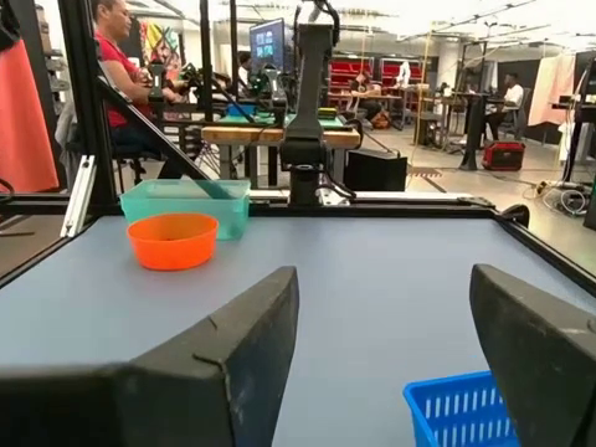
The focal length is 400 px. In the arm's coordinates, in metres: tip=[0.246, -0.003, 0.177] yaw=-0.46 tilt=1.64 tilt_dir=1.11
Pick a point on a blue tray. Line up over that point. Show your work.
Blue tray: pixel (460, 414)
Going straight down, the gripper lands: below the picture
Gap right in the picture ≈ 0.078 m
Gap up in the picture ≈ 0.124 m
Picture right, in the arm's axes = (cos(yaw), sin(yaw)) = (cos(-0.46), sin(-0.46)) = (0.896, -0.444)
Picture up, in the arm's axes = (-sin(yaw), cos(yaw)) = (0.444, 0.896)
Move = gap right × picture right + gap up × picture up = 0.078 × (0.896, -0.444) + 0.124 × (0.444, 0.896) = (0.125, 0.076) m
New position = tip + move = (0.246, -0.003) + (0.125, 0.076) = (0.371, 0.073) m
Distance to move = √(0.125² + 0.076²) = 0.146 m
Lined up to begin with (within 0.02 m)? 0.146 ≥ 0.02, so no
